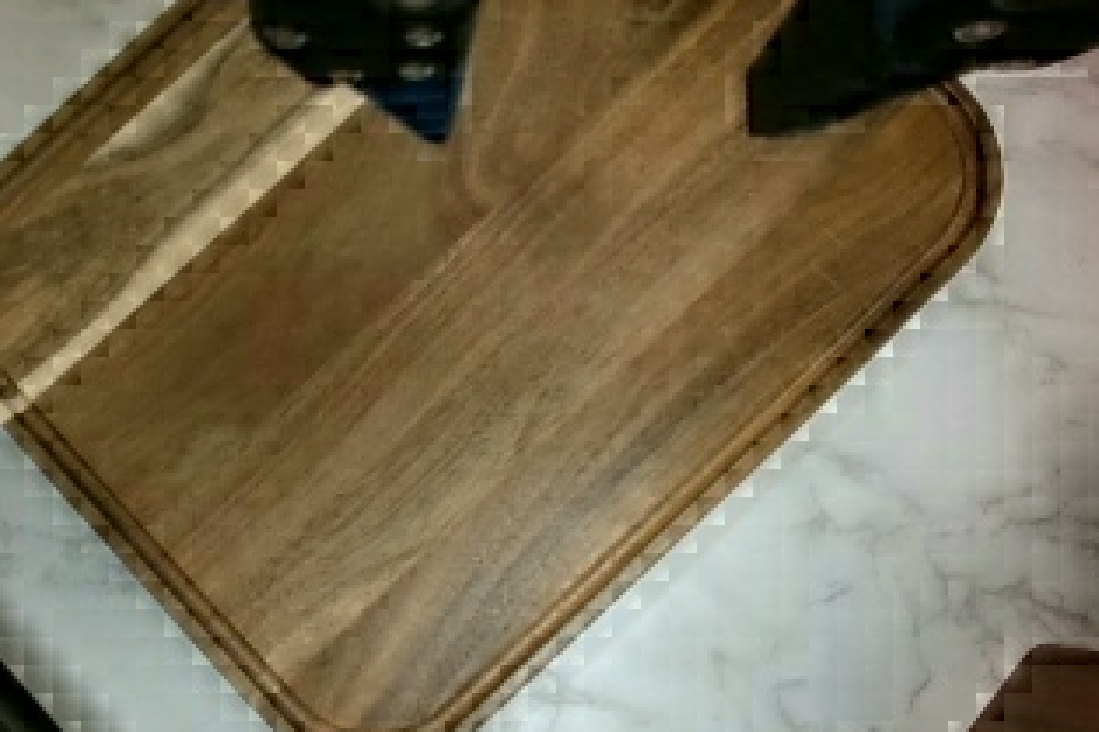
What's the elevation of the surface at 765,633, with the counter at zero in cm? 0.0 cm
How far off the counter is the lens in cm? 45.5 cm
